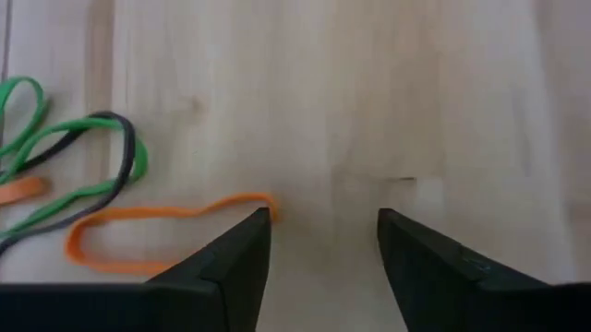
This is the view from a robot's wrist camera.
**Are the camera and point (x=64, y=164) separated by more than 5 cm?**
Yes.

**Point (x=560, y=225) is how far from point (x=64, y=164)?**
About 19.6 cm.

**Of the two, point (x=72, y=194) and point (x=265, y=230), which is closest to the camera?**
Point (x=265, y=230).

